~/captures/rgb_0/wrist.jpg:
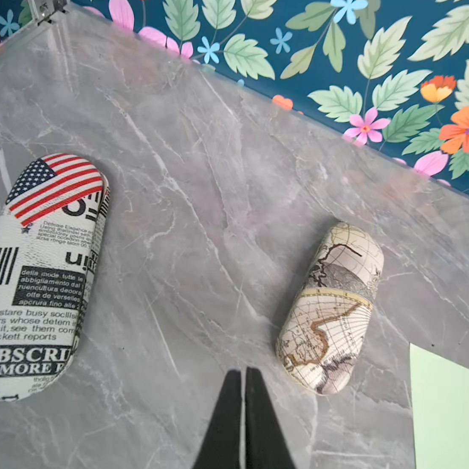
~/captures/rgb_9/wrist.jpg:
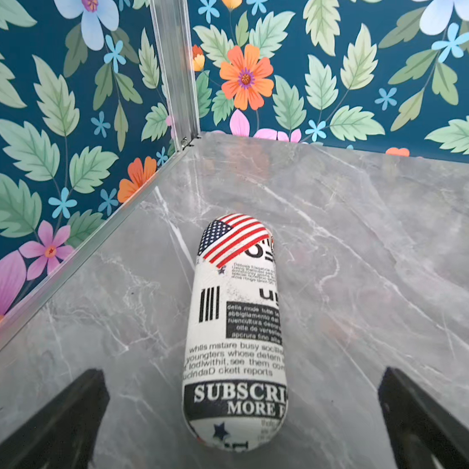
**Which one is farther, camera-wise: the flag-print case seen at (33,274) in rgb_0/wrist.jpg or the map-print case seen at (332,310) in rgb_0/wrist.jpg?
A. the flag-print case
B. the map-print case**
B

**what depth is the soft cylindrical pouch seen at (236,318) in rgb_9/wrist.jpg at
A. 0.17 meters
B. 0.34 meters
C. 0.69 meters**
A

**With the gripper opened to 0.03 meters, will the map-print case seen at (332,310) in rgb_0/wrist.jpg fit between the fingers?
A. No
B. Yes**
A

